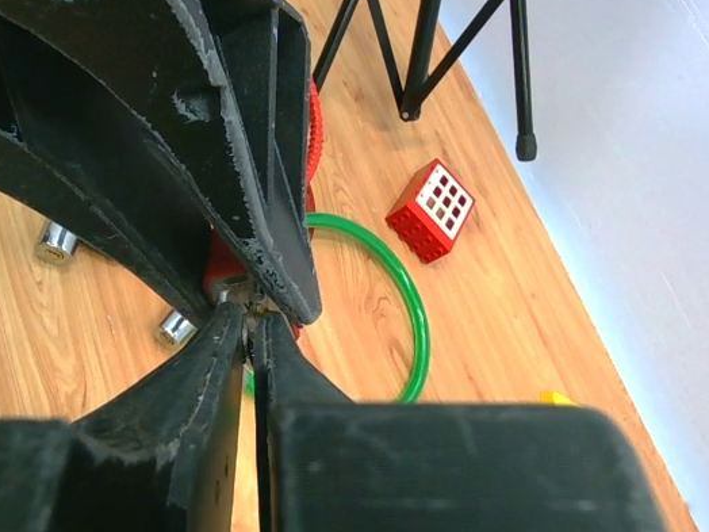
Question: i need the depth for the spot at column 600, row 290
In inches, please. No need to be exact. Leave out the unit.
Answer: 30

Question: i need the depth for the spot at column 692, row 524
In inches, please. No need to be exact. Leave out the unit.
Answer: 28

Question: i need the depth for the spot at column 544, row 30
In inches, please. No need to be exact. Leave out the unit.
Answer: 30

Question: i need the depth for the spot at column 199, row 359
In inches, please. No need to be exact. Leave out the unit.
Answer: 4

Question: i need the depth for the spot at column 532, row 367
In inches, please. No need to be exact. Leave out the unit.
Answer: 25

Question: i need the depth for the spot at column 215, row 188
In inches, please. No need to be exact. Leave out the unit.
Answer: 4

